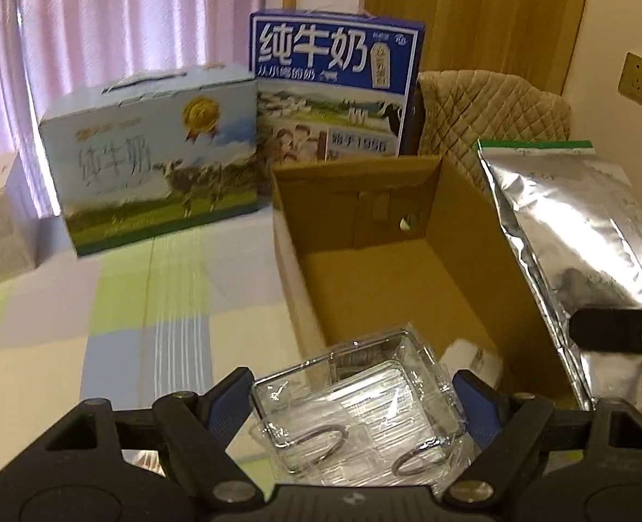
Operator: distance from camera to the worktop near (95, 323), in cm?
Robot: 41.6 centimetres.
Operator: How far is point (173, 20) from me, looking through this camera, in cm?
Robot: Maybe 111.5 centimetres.
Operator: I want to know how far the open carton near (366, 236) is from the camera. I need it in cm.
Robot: Roughly 52.6 centimetres.
